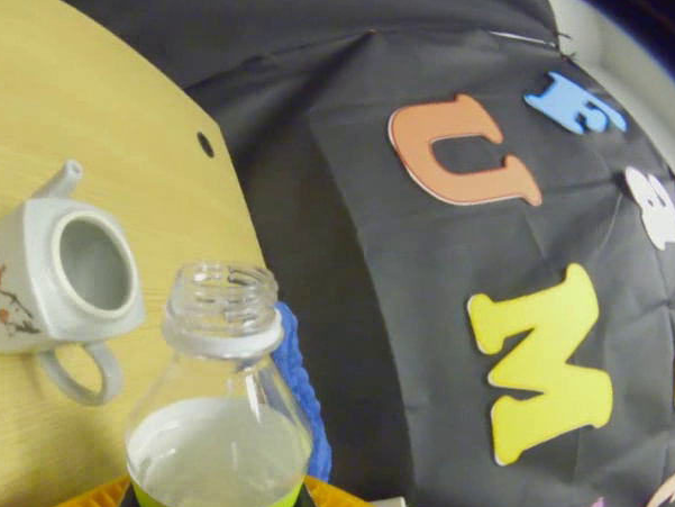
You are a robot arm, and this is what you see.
depth from camera for the point at 368,379
In centimeters, please.

It's roughly 64.4 centimetres from the lens.

Depth comparison between the point at 272,215 and the point at 438,380: which is farther?

The point at 272,215 is further.

nearer the camera? the point at 63,456 or the point at 346,275

That's the point at 63,456.

The point at 334,179 vs the point at 394,350: is the first one nearer the camera? Answer yes or no.

No

Work out how far the point at 346,275 is from the point at 394,350. In centimeters, please.

~18.8 centimetres

Between the point at 334,179 and the point at 438,380, what's the distance (centimeters)?

Estimated: 52.0 centimetres.

